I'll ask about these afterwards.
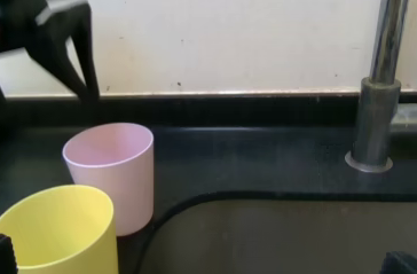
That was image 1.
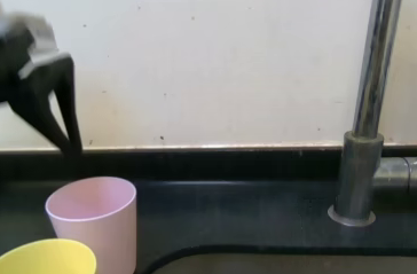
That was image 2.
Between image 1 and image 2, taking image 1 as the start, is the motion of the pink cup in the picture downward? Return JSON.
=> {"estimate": "yes"}
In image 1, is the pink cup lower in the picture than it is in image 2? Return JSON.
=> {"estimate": "no"}
